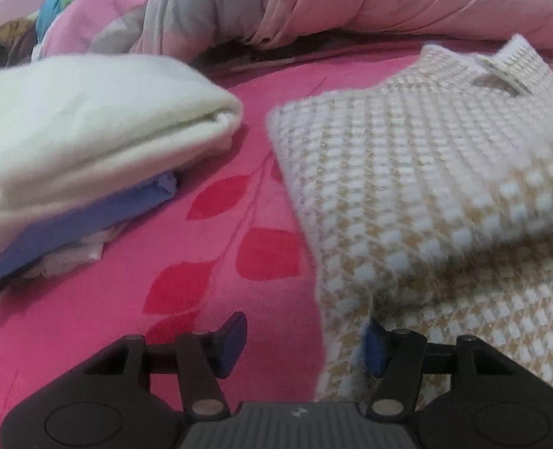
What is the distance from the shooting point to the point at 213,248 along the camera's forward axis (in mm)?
232

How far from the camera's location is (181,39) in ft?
1.111

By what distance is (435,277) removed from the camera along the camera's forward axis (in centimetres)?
13.8

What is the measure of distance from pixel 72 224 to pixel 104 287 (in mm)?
64

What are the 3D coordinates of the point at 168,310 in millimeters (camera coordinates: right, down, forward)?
(-79, 61, 206)

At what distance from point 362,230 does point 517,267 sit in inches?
3.80

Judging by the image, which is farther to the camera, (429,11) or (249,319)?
(429,11)

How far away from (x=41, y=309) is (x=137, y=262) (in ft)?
0.476

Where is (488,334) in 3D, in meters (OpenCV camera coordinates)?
(0.108, 0.055, 0.121)

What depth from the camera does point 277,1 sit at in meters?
0.300

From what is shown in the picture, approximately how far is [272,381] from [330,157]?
0.142 metres

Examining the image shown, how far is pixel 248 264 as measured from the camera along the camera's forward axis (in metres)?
0.216

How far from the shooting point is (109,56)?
28.5 cm

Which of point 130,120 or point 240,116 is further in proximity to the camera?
point 240,116

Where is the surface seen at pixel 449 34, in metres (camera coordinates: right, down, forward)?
(0.245, -0.285, 0.327)

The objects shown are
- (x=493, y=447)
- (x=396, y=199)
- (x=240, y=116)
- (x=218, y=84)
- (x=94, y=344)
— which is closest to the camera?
(x=493, y=447)

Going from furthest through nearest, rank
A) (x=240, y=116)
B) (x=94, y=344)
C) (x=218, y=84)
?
(x=218, y=84) → (x=240, y=116) → (x=94, y=344)

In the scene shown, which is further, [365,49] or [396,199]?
[365,49]

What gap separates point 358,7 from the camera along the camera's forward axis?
0.304 metres

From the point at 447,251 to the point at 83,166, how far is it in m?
0.257

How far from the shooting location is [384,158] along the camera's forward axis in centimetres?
17.5

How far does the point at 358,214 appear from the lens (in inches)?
6.06

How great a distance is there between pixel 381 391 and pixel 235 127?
0.268 metres
